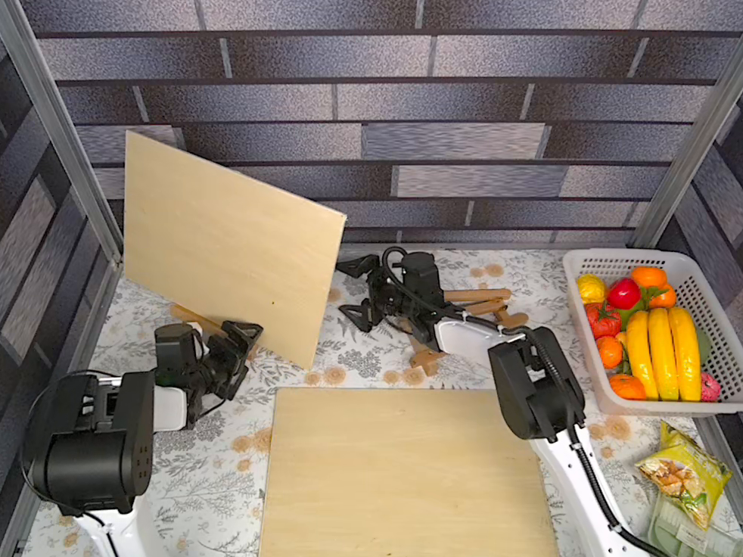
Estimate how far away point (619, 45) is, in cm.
93.5
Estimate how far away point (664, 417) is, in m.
0.962
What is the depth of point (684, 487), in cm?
85.3
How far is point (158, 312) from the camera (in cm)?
112.5
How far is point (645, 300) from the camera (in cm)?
105.6
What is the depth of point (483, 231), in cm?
126.2
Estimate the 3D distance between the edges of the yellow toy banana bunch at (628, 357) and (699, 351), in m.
0.108
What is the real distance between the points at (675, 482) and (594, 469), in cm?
27.2
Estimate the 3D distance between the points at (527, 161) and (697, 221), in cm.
35.0
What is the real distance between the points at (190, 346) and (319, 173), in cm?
47.8
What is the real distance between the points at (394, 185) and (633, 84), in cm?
47.3
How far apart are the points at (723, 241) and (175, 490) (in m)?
1.055
